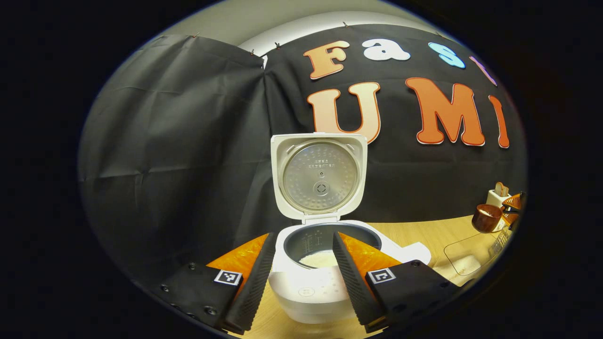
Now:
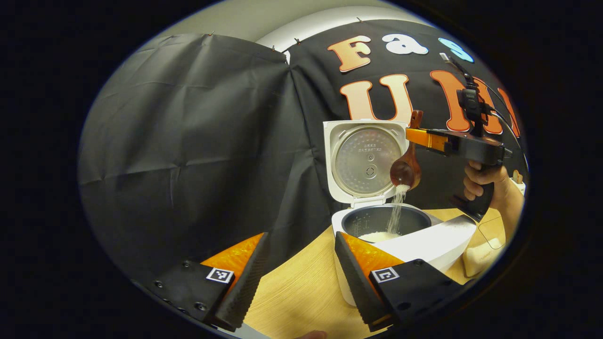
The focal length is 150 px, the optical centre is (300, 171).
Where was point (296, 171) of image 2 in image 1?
[257, 181]
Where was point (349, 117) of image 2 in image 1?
[312, 128]
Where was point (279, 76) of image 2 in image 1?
[250, 82]
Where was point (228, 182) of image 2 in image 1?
[188, 191]
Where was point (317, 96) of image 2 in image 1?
[285, 104]
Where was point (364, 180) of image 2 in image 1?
[315, 197]
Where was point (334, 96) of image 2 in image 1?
[301, 104]
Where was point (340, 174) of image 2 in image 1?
[289, 190]
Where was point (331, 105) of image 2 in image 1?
[298, 114]
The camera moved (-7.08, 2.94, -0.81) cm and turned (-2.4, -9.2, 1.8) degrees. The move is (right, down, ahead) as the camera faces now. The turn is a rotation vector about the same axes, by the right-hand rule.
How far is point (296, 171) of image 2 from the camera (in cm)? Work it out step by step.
In image 1: (257, 181)
Lens distortion: small
Without the rotation = (257, 181) rotated by (2.4, 9.2, -1.8) degrees = (282, 175)
Disparity in x = 282 - 296 = -14 px
Pixels from centre = 282 - 300 = -18 px
Depth = (focal length * move right - pixels from centre * move ahead) / disparity = (150 * (-7.08) - (-18) * (-0.81)) / (-14) = (-1062 - 14.58) / (-14) = -1076.58 / (-14) = 76.9 cm
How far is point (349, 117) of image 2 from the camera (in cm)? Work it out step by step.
In image 1: (312, 128)
Lens distortion: too large to triangulate
Depth by eye ~ 63.6 cm
